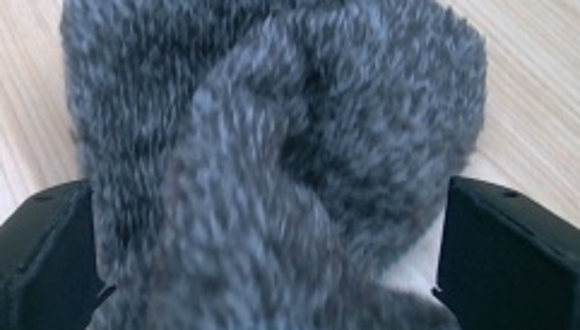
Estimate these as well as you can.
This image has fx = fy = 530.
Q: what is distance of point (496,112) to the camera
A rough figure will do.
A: approx. 19 cm
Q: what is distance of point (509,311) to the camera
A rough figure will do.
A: approx. 8 cm
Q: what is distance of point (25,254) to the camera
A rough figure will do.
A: approx. 7 cm
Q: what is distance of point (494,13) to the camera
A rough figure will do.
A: approx. 21 cm
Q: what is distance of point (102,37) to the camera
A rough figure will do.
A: approx. 14 cm
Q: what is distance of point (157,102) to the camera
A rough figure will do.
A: approx. 15 cm
